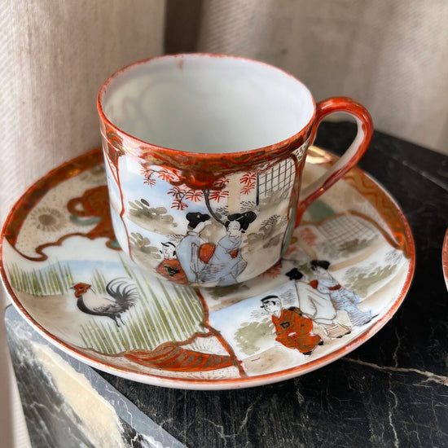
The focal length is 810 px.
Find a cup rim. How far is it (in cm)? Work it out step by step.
Pixel: (194, 153)
Edges: (96, 103), (313, 120)
Span in pixels = √((313 − 96)² + (120 − 103)²) = 218 px
Actual span ≈ 6.1 cm
Depth = focal length × actual span / span in pixels = 810 × 6.1 / 218 = 22.7 cm
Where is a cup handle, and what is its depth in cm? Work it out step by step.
Pixel: (346, 156)
Edges: (297, 225), (356, 103)
Span in pixels = √((356 − 297)² + (225 − 103)²) = 136 px
Actual span ≈ 4.3 cm
Depth = focal length × actual span / span in pixels = 810 × 4.3 / 136 = 25.6 cm
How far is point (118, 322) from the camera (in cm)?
24.4
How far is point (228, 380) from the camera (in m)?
0.219
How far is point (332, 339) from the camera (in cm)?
23.7
